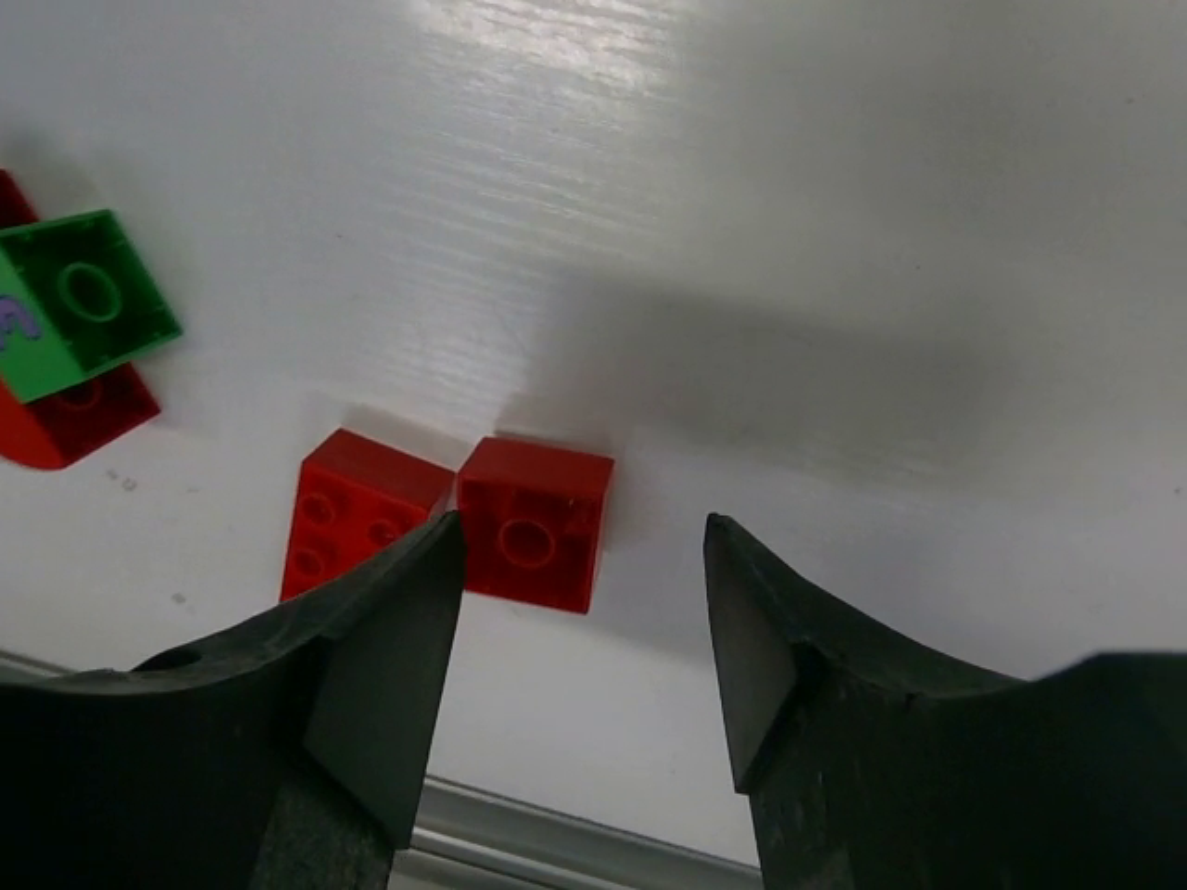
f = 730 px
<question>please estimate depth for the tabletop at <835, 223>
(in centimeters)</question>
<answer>14.2cm.</answer>
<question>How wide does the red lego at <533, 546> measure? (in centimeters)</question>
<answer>The red lego at <533, 546>: about 3.1cm.</answer>
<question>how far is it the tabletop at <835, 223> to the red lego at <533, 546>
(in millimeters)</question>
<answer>92mm</answer>
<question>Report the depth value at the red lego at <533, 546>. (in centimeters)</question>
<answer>16.2cm or so.</answer>
